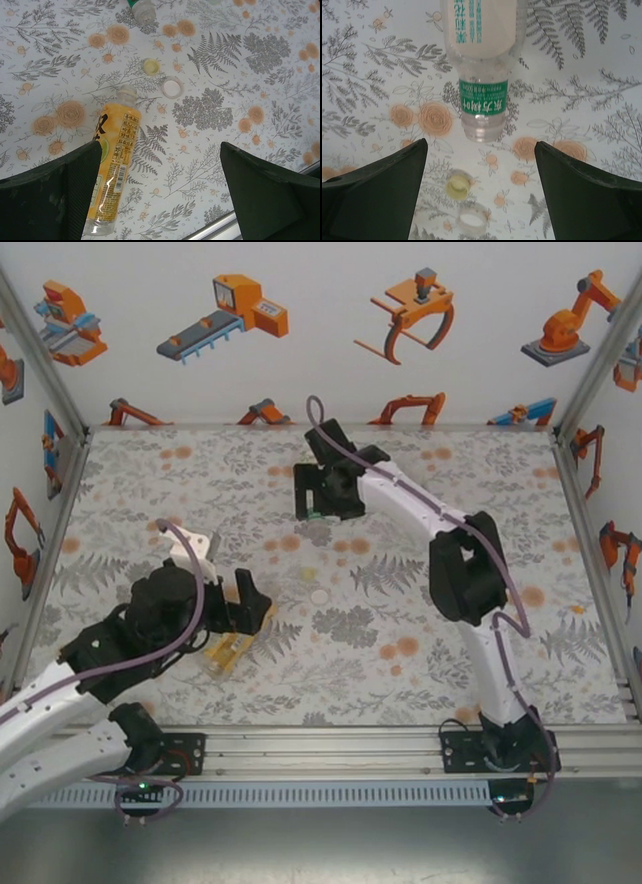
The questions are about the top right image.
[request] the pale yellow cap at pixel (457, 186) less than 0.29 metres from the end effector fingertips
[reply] Yes
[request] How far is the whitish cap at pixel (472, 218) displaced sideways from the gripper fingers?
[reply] 0.012 metres left
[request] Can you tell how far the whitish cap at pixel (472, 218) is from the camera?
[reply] Approximately 0.263 metres
